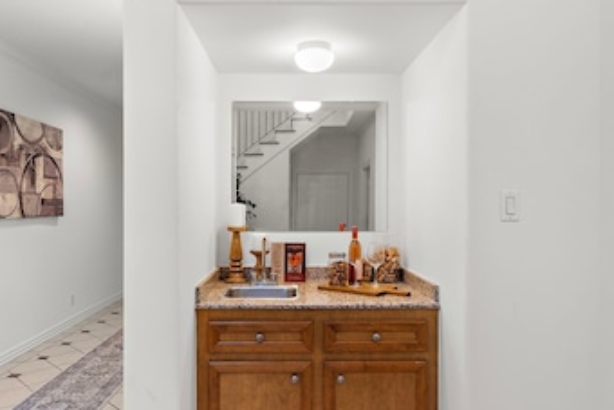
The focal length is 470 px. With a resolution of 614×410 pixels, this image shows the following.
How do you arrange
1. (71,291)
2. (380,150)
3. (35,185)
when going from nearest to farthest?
(380,150) → (35,185) → (71,291)

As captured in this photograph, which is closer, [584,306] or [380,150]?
[584,306]

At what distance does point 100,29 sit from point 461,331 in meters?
3.40

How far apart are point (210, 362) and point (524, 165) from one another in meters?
1.51

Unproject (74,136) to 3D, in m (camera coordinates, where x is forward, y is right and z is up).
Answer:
(5.20, -2.62, 0.76)

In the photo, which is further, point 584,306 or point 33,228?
point 33,228

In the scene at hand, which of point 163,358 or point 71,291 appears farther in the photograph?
point 71,291

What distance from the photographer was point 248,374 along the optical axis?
2.00 metres

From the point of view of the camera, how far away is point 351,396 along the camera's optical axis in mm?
2017

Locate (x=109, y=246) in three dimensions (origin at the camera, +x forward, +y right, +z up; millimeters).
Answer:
(6059, -2616, -556)

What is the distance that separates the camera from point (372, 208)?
9.48 feet

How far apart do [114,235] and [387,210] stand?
4.63 metres

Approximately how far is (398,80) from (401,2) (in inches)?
41.2

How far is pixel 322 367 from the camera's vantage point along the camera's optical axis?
202cm

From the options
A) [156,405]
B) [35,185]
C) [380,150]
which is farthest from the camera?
[35,185]

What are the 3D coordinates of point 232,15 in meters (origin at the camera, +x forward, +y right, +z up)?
(1.93, -0.31, 0.77)

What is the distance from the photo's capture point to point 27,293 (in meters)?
4.24

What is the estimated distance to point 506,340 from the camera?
69.8 inches

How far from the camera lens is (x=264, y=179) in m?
2.91

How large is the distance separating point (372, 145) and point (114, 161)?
14.8 ft

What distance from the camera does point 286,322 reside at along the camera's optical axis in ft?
6.61

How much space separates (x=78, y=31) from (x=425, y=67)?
2.79 m

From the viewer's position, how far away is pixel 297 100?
2847mm
